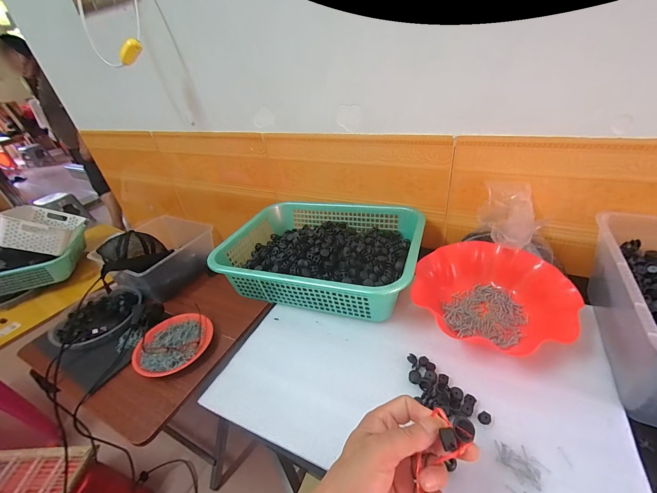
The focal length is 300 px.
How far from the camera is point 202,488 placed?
955mm

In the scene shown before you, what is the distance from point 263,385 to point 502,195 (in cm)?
49.0

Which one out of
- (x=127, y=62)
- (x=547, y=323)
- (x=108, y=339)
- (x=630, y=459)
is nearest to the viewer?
(x=630, y=459)

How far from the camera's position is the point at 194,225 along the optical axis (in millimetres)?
1299

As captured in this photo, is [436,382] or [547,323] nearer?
[436,382]

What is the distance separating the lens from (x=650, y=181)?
1.472ft

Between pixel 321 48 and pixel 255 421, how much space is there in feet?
2.447

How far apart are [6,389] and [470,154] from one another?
5.025ft

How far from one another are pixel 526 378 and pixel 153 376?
761mm

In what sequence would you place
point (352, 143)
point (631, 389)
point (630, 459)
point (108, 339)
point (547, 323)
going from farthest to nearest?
point (108, 339) → point (352, 143) → point (547, 323) → point (631, 389) → point (630, 459)

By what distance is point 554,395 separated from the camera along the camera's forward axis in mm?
382

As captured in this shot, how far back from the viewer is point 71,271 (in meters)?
1.162

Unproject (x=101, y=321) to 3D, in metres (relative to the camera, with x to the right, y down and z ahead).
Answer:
(-0.665, 0.219, 0.869)

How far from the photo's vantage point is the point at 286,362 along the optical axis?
0.472m

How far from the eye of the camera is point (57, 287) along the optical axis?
1.103 meters

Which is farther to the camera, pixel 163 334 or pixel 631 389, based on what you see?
pixel 163 334

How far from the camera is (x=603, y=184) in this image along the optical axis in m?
0.477

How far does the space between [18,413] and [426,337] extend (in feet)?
4.655

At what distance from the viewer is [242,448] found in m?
1.039

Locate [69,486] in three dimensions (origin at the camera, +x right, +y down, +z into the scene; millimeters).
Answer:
(-661, 612, 757)

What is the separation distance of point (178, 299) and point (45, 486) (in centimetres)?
54.0

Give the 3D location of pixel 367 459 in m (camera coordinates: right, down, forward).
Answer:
(0.031, 0.170, 0.237)

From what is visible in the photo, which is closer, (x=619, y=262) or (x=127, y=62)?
(x=619, y=262)
